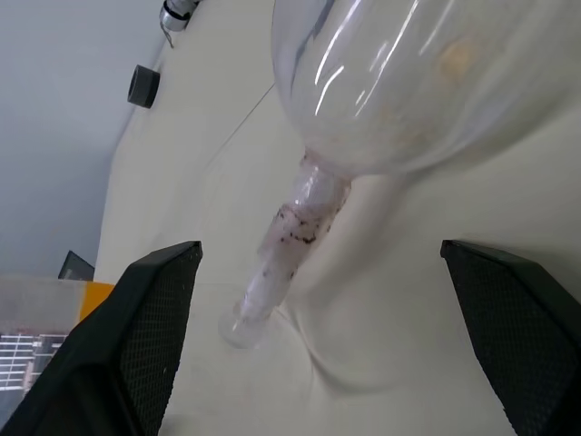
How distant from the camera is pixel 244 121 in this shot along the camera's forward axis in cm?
26.0

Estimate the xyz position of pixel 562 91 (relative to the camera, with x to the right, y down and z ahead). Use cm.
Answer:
(7.3, -3.3, 9.4)

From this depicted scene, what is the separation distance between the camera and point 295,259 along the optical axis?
0.386 ft

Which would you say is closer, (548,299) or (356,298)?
(548,299)

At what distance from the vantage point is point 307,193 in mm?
111

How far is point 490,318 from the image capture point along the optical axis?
7.9 centimetres

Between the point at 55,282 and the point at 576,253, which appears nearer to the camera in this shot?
the point at 576,253

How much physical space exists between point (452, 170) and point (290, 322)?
9.3 cm

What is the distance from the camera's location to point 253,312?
13.2 cm

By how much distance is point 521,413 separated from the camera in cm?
6.9

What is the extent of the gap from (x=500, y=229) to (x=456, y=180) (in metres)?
0.020

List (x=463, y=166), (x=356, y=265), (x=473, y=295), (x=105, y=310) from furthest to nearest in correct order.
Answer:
(x=356, y=265)
(x=463, y=166)
(x=473, y=295)
(x=105, y=310)

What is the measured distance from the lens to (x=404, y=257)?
0.119 m

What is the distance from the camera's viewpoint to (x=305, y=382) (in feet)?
0.478

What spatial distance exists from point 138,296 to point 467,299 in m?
0.074

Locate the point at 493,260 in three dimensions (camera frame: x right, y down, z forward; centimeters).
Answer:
(4.5, 0.9, 7.8)

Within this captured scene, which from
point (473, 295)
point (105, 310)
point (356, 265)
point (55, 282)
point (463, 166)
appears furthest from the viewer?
point (55, 282)

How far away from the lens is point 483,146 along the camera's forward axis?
10.6 cm

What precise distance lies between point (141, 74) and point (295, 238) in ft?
1.919

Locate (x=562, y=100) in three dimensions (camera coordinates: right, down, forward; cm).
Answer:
(7.3, -3.1, 9.3)

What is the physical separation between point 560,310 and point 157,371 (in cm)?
7.5

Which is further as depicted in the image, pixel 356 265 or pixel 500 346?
pixel 356 265
